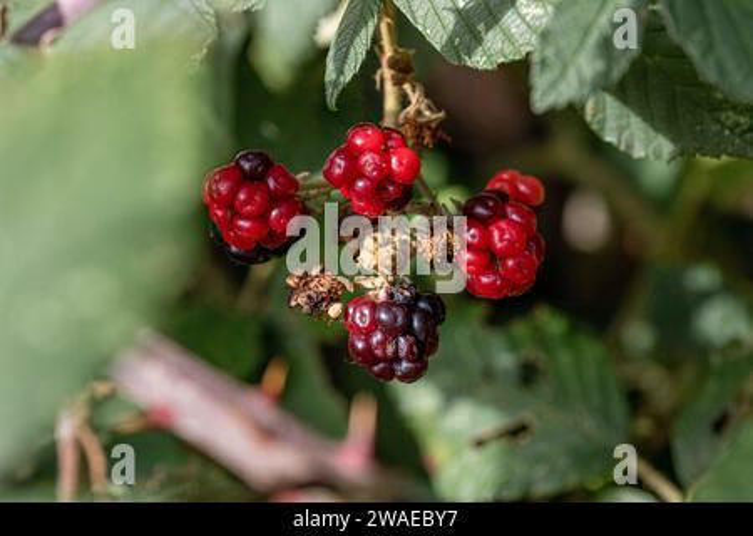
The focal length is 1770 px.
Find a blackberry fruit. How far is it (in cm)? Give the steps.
Pixel: (502, 237)
Edges: (492, 298), (514, 171)
Size in pixels = sqrt((514 - 492)^2 + (298 - 171)^2) = 129 px
Real size: about 1.9 cm
Distance from the camera = focal length * real size / size in pixels = 1770 * 1.9 / 129 = 26.1 cm
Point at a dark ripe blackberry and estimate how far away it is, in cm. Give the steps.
Pixel: (394, 332)
Edges: (355, 362), (437, 297)
Size in pixels = sqrt((437 - 355)^2 + (362 - 297)^2) = 105 px
Real size: about 1.5 cm
Distance from the camera = focal length * real size / size in pixels = 1770 * 1.5 / 105 = 25.3 cm
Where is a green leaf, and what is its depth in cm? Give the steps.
Pixel: (516, 409)
Edges: (400, 406), (626, 411)
Size in pixels = sqrt((626 - 400)^2 + (411 - 406)^2) = 226 px
Real size: about 4.4 cm
Distance from the camera = focal length * real size / size in pixels = 1770 * 4.4 / 226 = 34.5 cm
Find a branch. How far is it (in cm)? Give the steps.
Pixel: (236, 422)
Edges: (119, 359), (394, 489)
Size in pixels = sqrt((394 - 119)^2 + (489 - 359)^2) = 304 px
Real size: about 6.1 cm
Distance from the camera = focal length * real size / size in pixels = 1770 * 6.1 / 304 = 35.5 cm
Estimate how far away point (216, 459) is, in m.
0.36
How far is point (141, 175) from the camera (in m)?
0.17
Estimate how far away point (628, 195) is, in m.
0.42
